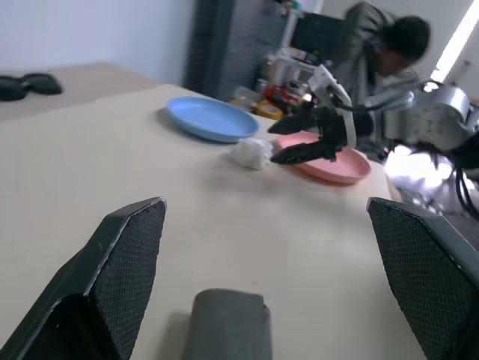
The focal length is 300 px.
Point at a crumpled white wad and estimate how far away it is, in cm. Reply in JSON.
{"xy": [252, 153], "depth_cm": 48.3}
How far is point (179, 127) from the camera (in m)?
0.556
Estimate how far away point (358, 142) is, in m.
0.408
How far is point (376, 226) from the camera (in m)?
0.097
